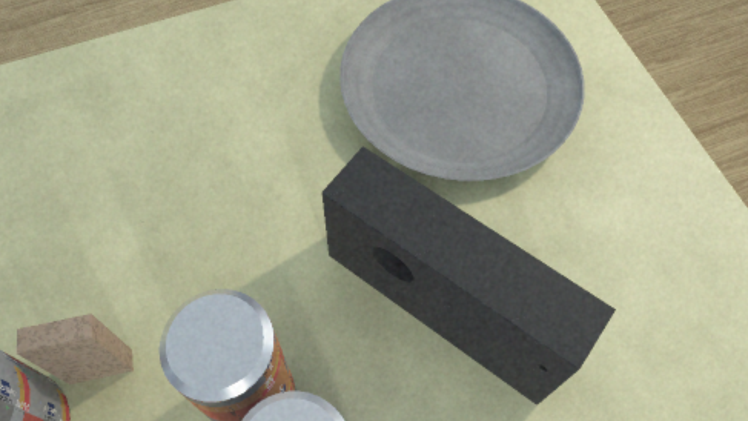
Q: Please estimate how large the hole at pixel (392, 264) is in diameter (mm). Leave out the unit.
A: 31
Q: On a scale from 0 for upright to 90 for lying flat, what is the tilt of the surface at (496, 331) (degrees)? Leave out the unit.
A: 0
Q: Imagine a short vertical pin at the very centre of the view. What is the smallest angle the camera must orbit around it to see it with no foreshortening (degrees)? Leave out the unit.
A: 63
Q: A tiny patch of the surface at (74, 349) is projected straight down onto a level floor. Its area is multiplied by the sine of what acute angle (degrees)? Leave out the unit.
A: 1
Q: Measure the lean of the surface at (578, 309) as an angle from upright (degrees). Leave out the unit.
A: 90
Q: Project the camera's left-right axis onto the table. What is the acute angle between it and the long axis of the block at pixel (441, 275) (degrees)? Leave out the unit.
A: 37
